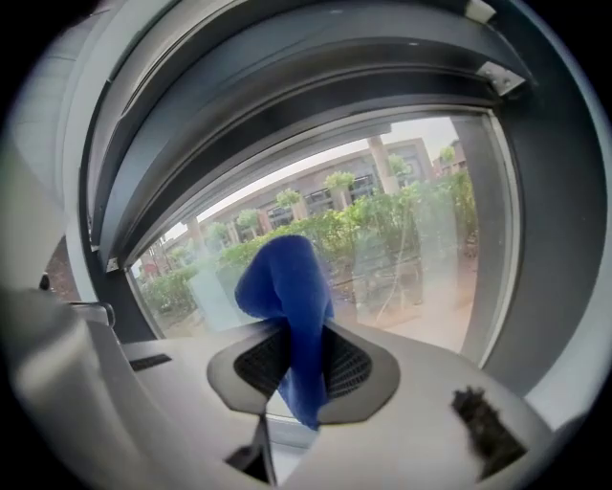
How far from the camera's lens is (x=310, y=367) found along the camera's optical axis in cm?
8.2

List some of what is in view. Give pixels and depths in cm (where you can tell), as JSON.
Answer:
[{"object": "window glass", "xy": [410, 230]}, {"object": "blue cloth", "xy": [284, 286], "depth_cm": 9.3}]

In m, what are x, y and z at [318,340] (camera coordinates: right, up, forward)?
(0.007, -0.062, 0.084)

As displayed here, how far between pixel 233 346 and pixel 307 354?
0.049 meters

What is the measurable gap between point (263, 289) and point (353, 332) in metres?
0.068

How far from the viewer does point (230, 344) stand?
0.198 feet

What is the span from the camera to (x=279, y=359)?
0.269 ft

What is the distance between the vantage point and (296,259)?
9.7 cm

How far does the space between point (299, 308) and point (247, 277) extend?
0.049 meters

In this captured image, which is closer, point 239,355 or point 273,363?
point 239,355

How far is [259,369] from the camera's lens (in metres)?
0.064

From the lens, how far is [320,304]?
0.089 m

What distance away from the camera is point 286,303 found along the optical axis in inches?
3.54

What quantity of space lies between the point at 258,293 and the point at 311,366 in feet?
0.212

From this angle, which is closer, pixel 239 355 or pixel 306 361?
pixel 239 355

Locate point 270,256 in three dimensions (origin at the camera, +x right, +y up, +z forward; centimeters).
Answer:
(-2.7, -0.8, 10.0)

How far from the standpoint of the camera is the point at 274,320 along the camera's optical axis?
94 mm
